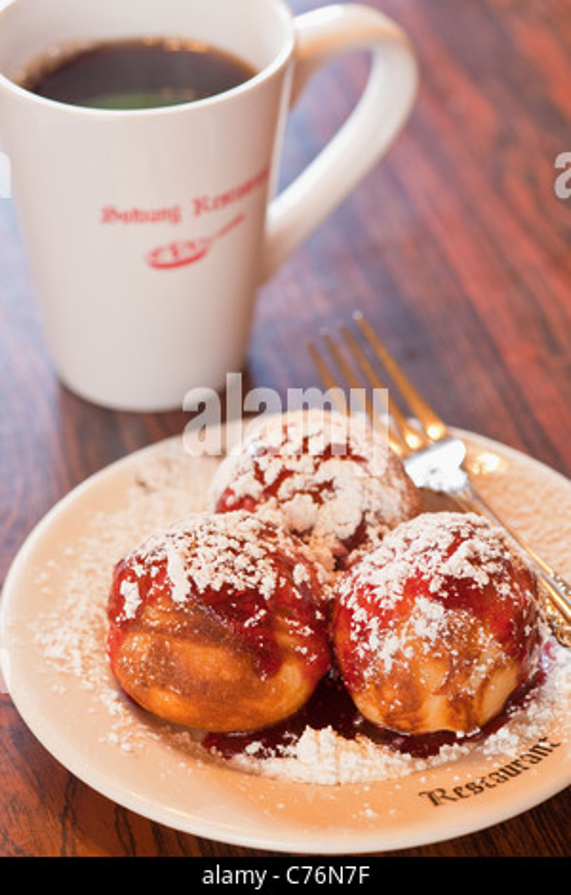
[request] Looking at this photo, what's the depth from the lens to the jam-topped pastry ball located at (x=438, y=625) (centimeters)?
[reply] 44.8
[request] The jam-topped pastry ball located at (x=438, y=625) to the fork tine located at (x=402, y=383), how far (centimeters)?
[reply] 13.9
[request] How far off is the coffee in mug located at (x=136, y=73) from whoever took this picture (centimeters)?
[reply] 55.9
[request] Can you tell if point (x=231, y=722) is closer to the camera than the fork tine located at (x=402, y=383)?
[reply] yes
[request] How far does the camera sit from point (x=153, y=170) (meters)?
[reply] 0.521
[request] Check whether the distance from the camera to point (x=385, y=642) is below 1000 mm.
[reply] yes
